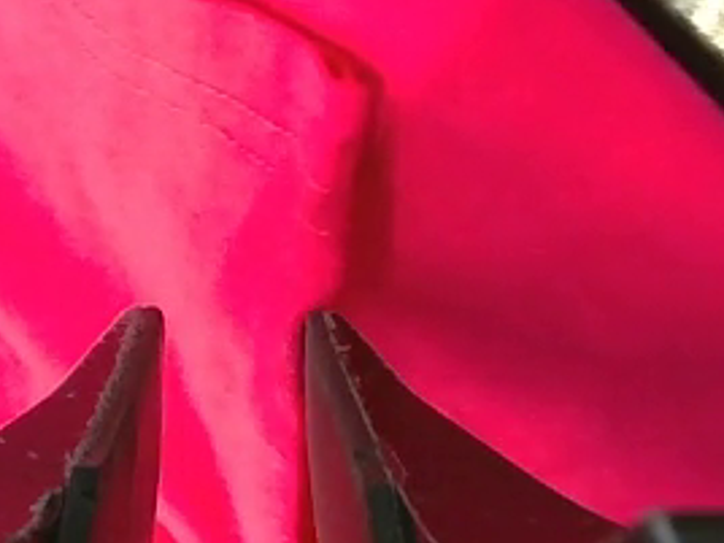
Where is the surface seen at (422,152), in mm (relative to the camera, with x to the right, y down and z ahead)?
(8, -16, 142)

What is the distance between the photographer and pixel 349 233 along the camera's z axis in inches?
5.87

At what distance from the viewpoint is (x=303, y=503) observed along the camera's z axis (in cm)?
16.0

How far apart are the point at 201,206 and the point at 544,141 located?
5.3 cm

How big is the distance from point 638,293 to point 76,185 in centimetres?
9.9

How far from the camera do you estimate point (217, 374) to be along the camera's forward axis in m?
0.164

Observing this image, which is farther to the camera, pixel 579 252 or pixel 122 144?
pixel 122 144

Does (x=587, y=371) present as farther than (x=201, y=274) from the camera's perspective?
No

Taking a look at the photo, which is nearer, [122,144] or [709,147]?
[709,147]

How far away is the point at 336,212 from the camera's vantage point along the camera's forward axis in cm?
14.7

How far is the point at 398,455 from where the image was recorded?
9.3 cm

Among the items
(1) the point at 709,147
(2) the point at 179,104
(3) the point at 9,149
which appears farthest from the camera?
(3) the point at 9,149

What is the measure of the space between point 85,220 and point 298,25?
61 millimetres

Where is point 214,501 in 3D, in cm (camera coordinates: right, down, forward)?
(-2.4, 3.7, 17.2)

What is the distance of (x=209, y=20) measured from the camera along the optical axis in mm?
152

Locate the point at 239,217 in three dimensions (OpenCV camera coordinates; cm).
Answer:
(-1.8, -0.8, 15.5)

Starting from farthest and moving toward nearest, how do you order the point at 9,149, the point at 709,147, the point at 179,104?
the point at 9,149 → the point at 179,104 → the point at 709,147

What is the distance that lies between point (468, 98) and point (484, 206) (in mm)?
14

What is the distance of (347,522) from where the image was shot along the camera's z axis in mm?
94

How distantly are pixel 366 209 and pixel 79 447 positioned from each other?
65 mm

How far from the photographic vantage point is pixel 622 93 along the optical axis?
130 mm

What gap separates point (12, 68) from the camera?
188 mm
